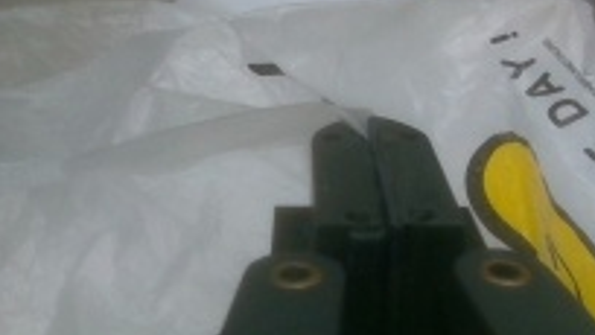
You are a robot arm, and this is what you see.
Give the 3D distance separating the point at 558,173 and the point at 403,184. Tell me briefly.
20.0 cm
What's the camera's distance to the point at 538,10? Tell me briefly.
Looks like 29.7 cm.
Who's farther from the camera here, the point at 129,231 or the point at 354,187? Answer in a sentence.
The point at 129,231 is the more distant one.
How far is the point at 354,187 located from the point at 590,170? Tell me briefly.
Close to 20.6 cm.
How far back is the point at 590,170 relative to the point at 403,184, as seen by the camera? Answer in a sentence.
It's 17.2 cm deeper.
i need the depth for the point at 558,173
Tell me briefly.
About 26.5 cm.
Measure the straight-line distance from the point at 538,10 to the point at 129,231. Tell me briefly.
Just about 21.2 cm.
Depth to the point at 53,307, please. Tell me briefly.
23.9 cm.
